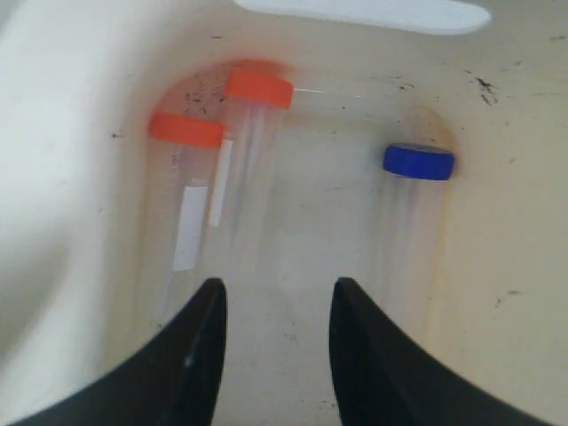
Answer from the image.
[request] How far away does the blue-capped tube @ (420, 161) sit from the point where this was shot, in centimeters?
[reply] 21.7 cm
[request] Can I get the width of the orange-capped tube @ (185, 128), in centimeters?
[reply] 3.1 cm
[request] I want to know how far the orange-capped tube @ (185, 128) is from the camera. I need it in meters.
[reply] 0.214 m
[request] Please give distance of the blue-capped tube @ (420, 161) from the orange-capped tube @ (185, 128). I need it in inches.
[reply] 4.6 in
